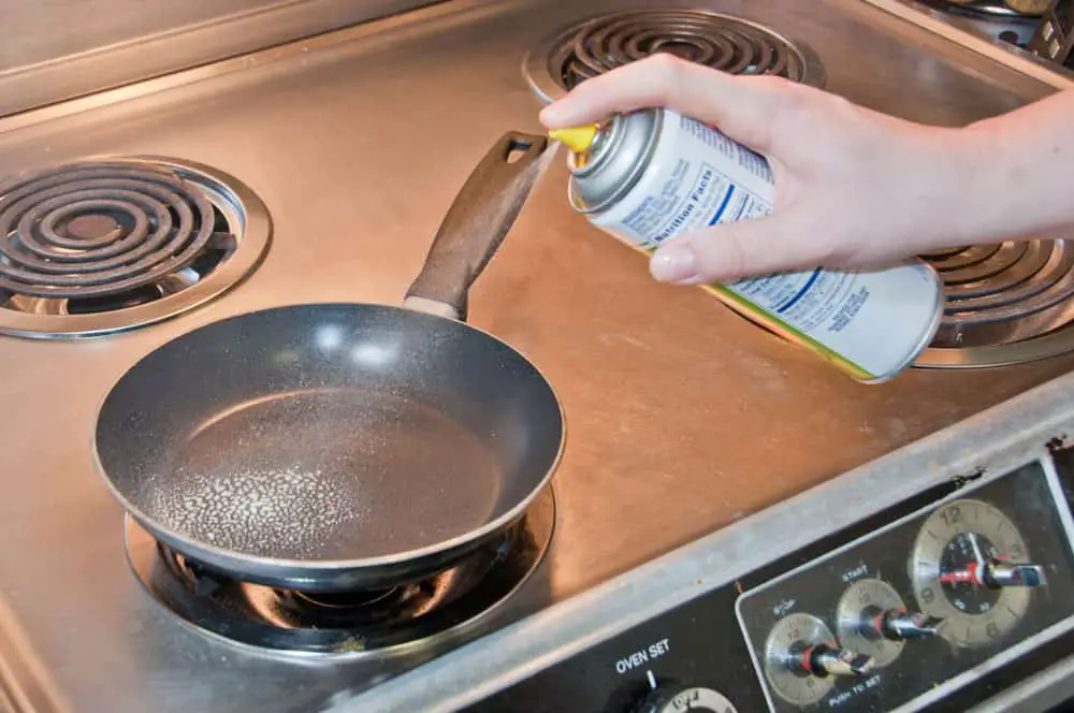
Edge to edge, how wide is the aerosol spray can at column 737, row 186? Tell me briefly.
58 mm or so.

Determine whether the frying pan at column 345, row 422 is narrower than 500 mm. (Y/N)
Y

Which is further into the scene, the coil burner element at column 668, row 38 or the frying pan at column 345, row 422? Answer in a sentence.
The coil burner element is farther.

How wide must the gripper open to fit around the pan handle at column 478, row 223? Tell me briefly.
Around 32 mm, I'd say.

Report the longest visible dimension of the aerosol spray can at column 737, row 186. Answer in a sentence.
It's about 194 mm long.

